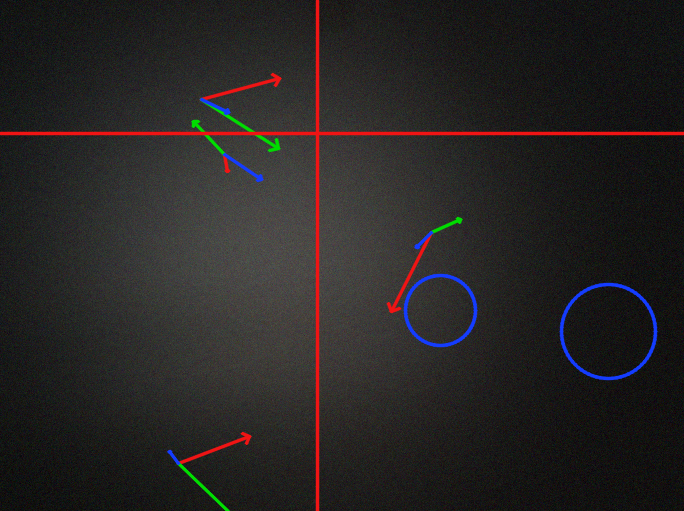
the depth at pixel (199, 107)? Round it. It's roughly 57 cm from the lens.
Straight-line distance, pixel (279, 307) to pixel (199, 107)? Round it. My estimate is 14 cm.
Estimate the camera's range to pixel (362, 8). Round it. Roughly 55 cm from the viewpoint.
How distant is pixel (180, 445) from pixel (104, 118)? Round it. Roughly 21 cm.
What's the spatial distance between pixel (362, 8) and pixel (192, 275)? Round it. Somewhere around 20 cm.
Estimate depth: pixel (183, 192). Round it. That's 58 cm.
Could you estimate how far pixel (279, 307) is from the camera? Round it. That's 59 cm.
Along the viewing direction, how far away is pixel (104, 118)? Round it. Roughly 58 cm from the viewpoint.
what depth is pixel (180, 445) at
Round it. Estimated at 61 cm.
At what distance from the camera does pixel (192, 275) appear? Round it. Roughly 59 cm from the viewpoint.
